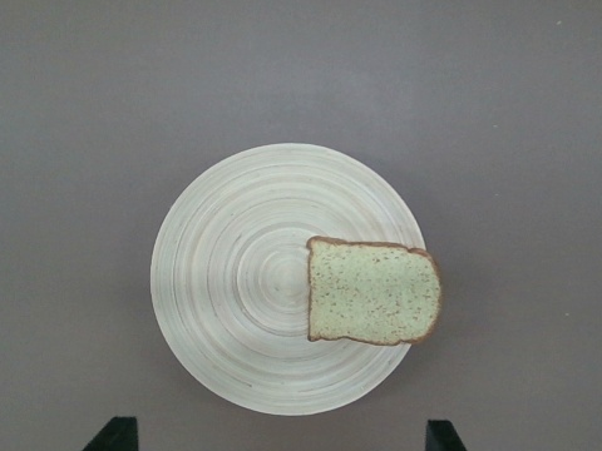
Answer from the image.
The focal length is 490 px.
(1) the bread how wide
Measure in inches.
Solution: 6
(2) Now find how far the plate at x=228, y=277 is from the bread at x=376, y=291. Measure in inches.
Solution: 7
